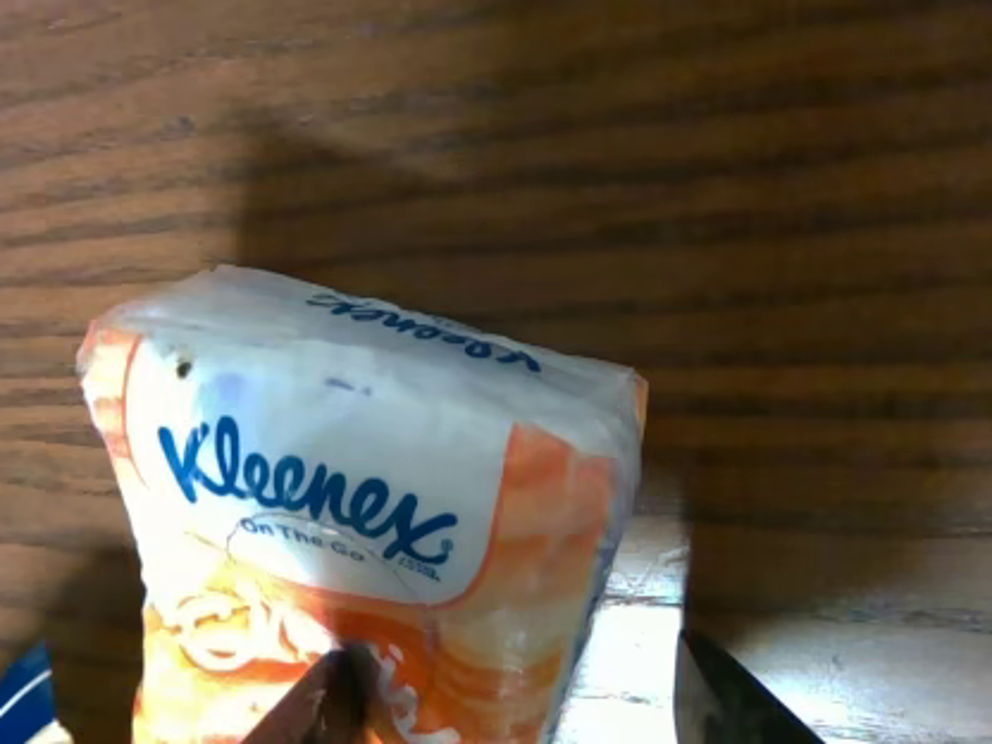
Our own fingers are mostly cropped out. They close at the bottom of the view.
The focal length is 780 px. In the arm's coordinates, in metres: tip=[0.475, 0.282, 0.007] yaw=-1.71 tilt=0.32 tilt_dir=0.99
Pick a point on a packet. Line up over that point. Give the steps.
Packet: pixel (377, 461)
Going straight down, the gripper lands at: (494, 710)
Gap right in the picture ≈ -0.007 m
Gap up in the picture ≈ 0.036 m
Picture right, in the arm's axes = (cos(yaw), sin(yaw)) = (cos(-1.71), sin(-1.71)) = (-0.139, -0.990)
Picture up, in the arm's axes = (-sin(yaw), cos(yaw)) = (0.990, -0.139)
Move = gap right × picture right + gap up × picture up = -0.007 × (-0.139, -0.990) + 0.036 × (0.990, -0.139) = (0.037, 0.002) m
New position = tip + move = (0.475, 0.282) + (0.037, 0.002) = (0.512, 0.284) m
Length of the move = √(0.037² + 0.002²) = 0.037 m
Lined up before moving (within 0.02 m)? 0.037 ≥ 0.02, so no
